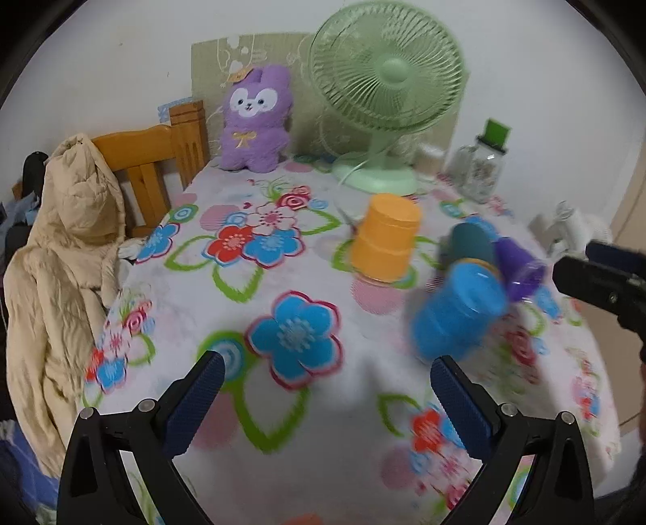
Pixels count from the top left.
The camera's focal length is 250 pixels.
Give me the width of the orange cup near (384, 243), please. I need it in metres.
roughly 0.058 metres
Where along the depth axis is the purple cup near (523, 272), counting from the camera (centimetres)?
roughly 21.7 centimetres
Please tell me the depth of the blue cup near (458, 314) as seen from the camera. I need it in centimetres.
roughly 16.4 centimetres
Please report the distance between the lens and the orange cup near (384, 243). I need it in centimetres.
roughly 22.7 centimetres
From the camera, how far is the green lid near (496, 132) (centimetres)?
roughly 33.4 centimetres
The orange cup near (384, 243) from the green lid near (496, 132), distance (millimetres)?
roughly 398 millimetres
